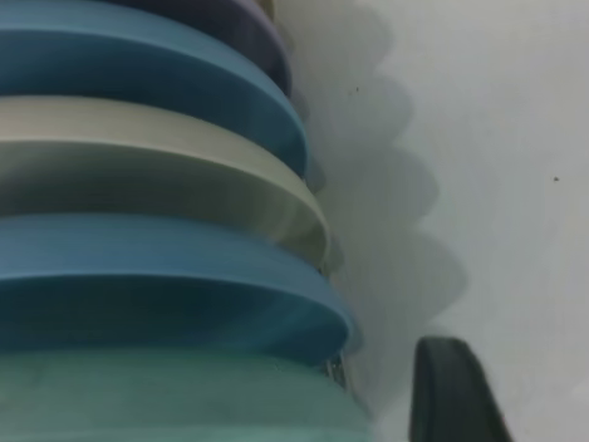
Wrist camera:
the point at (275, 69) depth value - 11.8 inches
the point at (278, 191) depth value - 10.0 inches
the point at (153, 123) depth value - 8.8 inches
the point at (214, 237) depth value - 8.7 inches
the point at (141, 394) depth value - 7.5 inches
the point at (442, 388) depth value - 4.2 inches
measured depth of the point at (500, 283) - 11.4 inches
